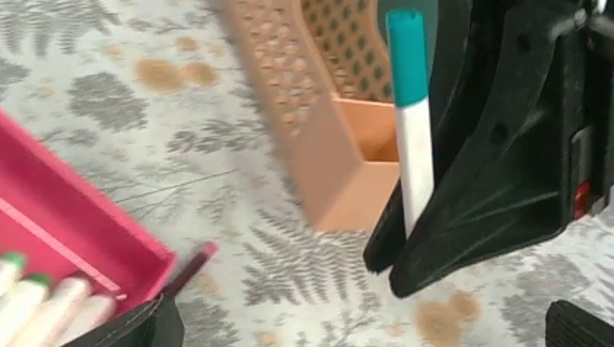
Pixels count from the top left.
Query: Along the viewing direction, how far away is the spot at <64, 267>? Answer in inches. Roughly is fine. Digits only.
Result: 11
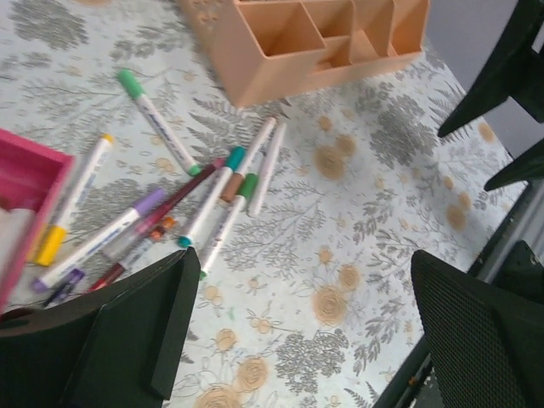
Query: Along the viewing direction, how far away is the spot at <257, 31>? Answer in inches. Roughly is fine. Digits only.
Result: 16
